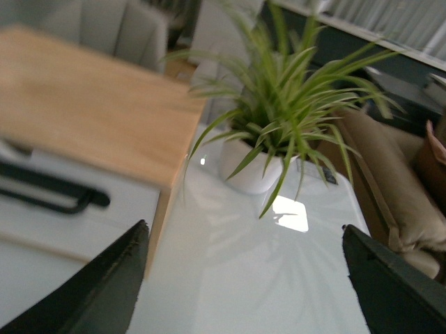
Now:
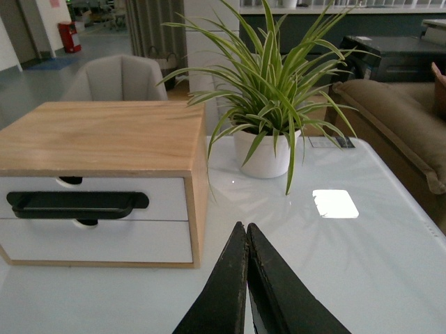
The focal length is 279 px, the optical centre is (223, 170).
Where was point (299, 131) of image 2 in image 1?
[295, 157]
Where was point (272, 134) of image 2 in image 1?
[267, 152]
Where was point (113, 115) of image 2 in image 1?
[97, 76]
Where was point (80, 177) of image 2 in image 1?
[30, 148]
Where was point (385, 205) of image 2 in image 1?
hidden
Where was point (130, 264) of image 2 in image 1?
[67, 257]
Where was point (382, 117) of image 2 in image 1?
[367, 156]
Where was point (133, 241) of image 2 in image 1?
[77, 236]
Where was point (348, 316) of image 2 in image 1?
out of view
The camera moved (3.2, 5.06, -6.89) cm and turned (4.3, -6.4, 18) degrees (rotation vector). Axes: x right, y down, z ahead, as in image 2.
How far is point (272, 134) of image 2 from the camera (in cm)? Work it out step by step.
Match in image 1: (267, 152)
Lens distortion: small
With the camera's turn undone = (267, 152) rotated by (-4.3, 6.4, -18) degrees = (294, 155)
Shift in x = 294 - 272 = 22 px
Pixels from centre = 294 - 223 = 71 px
Depth = (focal length * move right - pixels from centre * move ahead) / shift = (279 * 3.2 - 71 * (-6.89)) / 22 = (892.8 - (-489.19)) / 22 = 1381.99 / 22 = 62.8 cm
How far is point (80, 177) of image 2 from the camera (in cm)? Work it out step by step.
Match in image 1: (30, 148)
Lens distortion: small
With the camera's turn undone = (30, 148) rotated by (-4.3, 6.4, -18) degrees = (77, 222)
Shift in y = 222 - 177 = 45 px
Pixels from centre = 222 - 170 = 52 px
Depth = (focal length * move down - pixels from centre * move ahead) / shift = (279 * 5.06 - 52 * (-6.89)) / 45 = (1411.74 - (-358.28)) / 45 = 1770.02 / 45 = 39.3 cm
